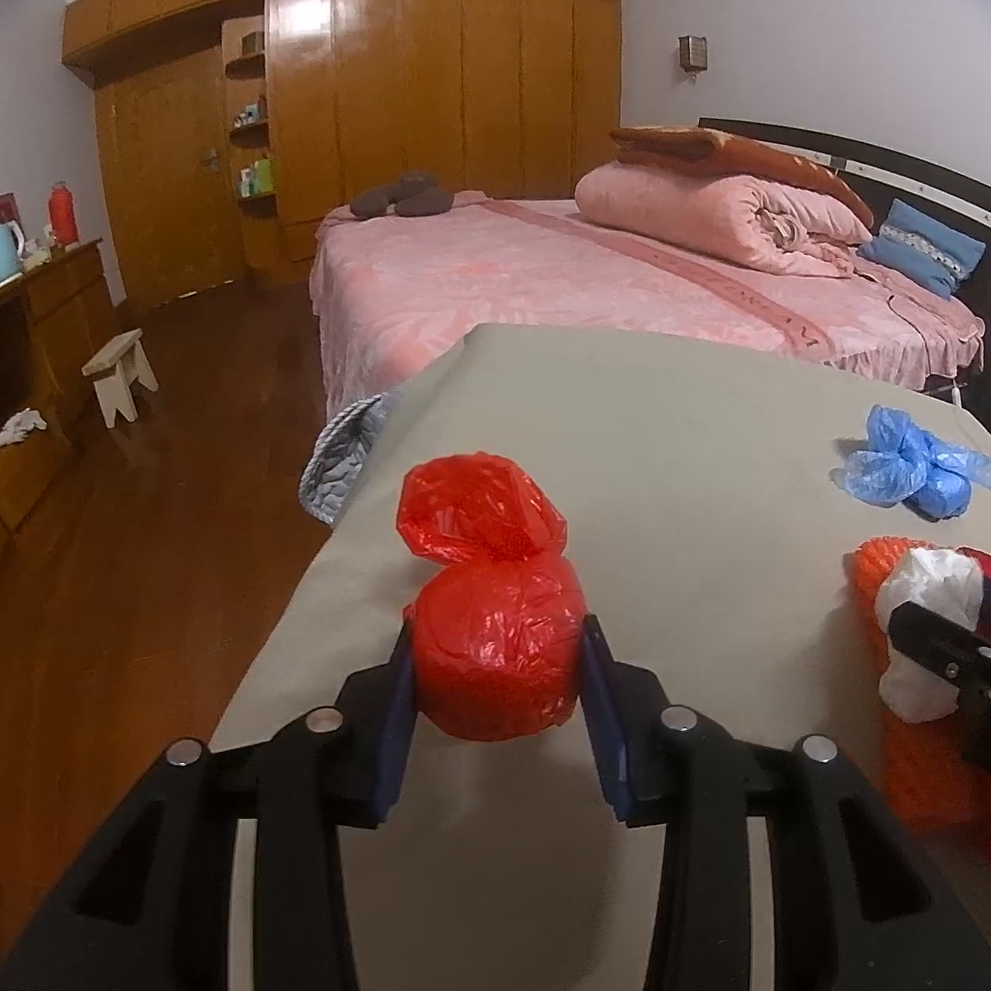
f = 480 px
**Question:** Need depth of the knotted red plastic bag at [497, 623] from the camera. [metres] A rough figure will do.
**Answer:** That's 0.10 m.

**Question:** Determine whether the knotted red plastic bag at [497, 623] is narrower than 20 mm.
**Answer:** No.

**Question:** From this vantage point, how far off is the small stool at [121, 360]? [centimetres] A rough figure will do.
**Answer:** The small stool at [121, 360] sits about 129 cm away.

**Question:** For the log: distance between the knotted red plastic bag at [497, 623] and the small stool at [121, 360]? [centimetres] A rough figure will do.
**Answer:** About 190 cm, straight-line.

